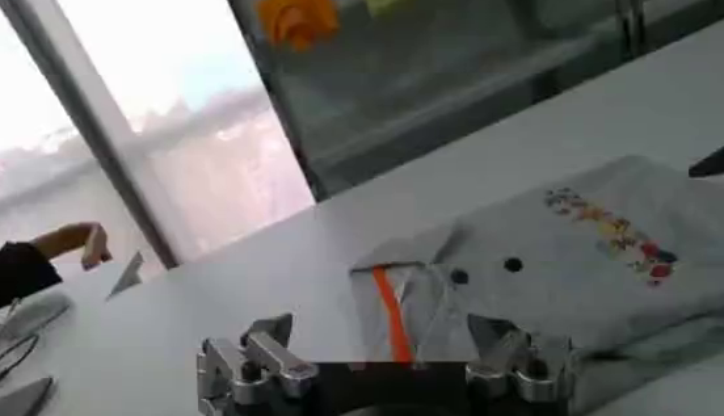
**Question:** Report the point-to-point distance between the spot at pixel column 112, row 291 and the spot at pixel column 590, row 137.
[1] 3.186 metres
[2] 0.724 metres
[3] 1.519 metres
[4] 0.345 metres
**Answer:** 2

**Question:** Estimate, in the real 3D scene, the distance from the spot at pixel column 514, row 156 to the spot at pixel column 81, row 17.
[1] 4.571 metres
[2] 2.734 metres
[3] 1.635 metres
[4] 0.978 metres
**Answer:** 3

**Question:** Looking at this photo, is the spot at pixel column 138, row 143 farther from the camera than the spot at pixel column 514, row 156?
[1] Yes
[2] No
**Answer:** 1

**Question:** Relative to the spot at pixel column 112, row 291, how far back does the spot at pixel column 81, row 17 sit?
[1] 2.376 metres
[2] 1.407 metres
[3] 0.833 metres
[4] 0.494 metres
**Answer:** 3

